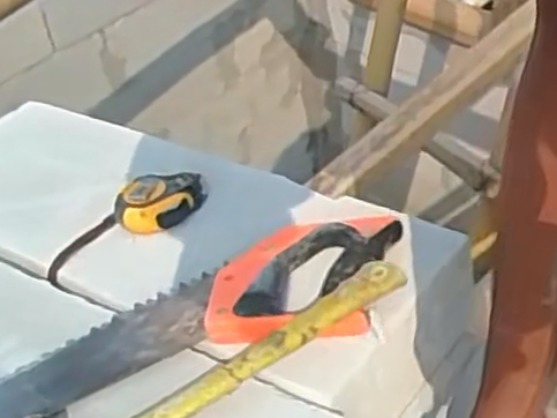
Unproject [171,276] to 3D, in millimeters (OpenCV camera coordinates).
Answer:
(-88, 58, 694)

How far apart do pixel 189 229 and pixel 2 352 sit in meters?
0.19

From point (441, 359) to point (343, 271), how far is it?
4.95 inches

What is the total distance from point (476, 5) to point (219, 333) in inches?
74.69

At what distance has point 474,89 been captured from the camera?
127.2 centimetres

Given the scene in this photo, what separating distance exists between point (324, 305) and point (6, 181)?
434 mm

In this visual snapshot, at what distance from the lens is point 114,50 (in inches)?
90.42

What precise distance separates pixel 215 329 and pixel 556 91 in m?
0.29

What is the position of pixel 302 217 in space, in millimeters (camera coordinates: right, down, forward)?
(22, 10, 723)

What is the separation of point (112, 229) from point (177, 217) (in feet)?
0.20

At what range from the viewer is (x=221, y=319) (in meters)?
0.62

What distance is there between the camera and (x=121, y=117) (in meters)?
2.37

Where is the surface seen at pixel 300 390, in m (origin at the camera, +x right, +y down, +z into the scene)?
(0.016, 0.130, 0.579)

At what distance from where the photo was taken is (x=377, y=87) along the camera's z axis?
169.2 cm

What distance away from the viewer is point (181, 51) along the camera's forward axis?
96.68 inches

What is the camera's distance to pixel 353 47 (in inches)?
106.49

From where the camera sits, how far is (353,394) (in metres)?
0.58

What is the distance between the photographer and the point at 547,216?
507 mm
